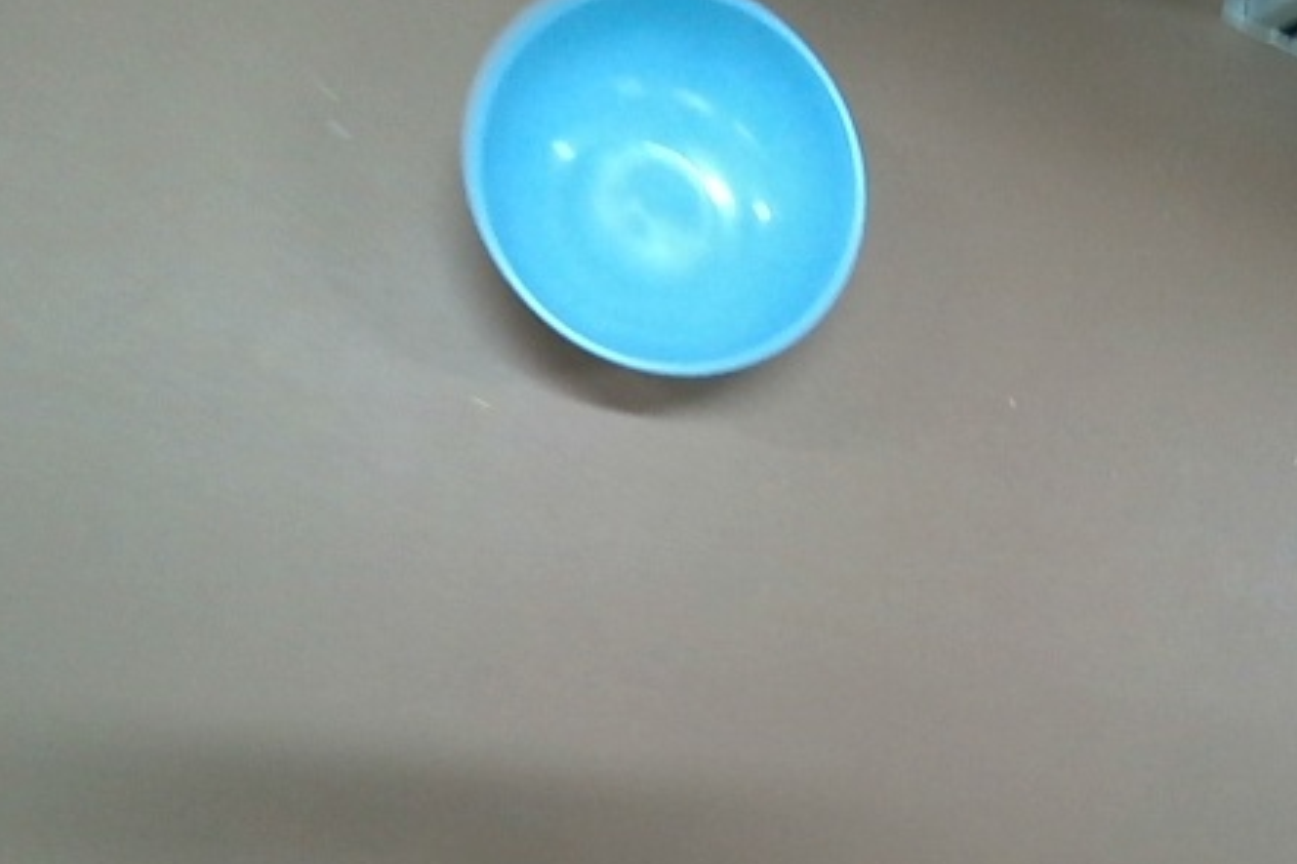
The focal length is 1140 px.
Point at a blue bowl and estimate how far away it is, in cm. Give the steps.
Location: (660, 142)
Endpoints: (466, 172), (862, 172)
Apparent size = 862 - 466 = 396 px
Actual size ≈ 13.5 cm
Depth = focal length * actual size / apparent size = 1140 * 13.5 / 396 = 38.9 cm
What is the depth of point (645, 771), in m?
0.423
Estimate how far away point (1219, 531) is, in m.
0.506
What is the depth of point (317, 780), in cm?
38.7
